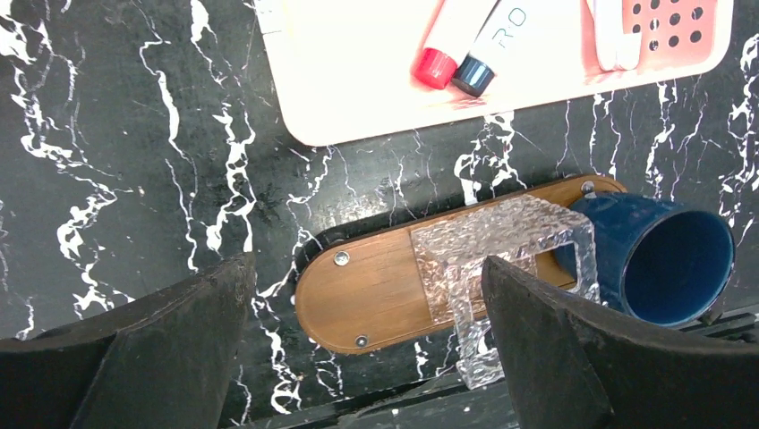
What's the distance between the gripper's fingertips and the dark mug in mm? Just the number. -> 289
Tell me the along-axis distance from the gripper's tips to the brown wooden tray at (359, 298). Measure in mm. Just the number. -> 71
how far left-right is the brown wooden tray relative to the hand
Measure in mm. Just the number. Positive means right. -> -9
